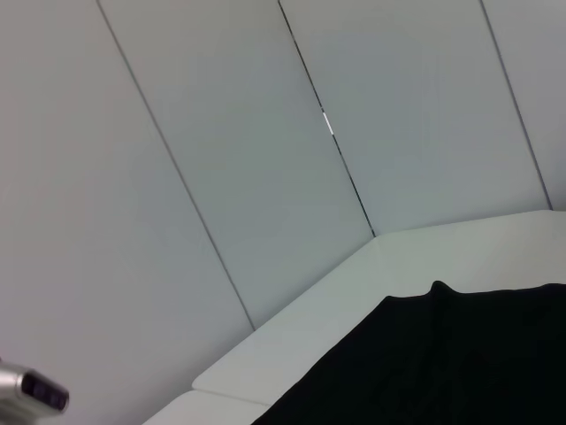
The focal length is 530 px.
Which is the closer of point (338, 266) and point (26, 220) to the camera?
point (26, 220)

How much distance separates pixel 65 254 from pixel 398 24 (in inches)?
28.13

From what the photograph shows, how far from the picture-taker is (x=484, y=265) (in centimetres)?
87.2

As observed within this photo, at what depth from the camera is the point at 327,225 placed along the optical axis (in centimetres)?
120.0

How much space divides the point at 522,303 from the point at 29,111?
0.77 m

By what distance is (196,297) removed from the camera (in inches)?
39.41

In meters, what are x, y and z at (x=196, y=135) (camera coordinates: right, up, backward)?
(-0.174, 0.150, -1.018)

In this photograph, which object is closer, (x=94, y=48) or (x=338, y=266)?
(x=94, y=48)

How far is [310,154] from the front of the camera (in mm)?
1179

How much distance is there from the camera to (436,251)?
3.350ft

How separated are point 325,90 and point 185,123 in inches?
13.27

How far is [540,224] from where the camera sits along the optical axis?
36.55 inches

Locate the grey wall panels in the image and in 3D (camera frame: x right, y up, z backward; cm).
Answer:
(221, 158), at (-13.1, 10.8, -104.7)

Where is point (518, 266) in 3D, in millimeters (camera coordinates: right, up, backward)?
(347, -80, -813)

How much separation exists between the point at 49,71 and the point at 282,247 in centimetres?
54.2

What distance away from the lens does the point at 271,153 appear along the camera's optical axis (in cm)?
111.8

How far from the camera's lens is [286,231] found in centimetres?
113.1

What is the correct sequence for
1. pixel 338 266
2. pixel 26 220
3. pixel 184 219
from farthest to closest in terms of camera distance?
pixel 338 266 > pixel 184 219 > pixel 26 220
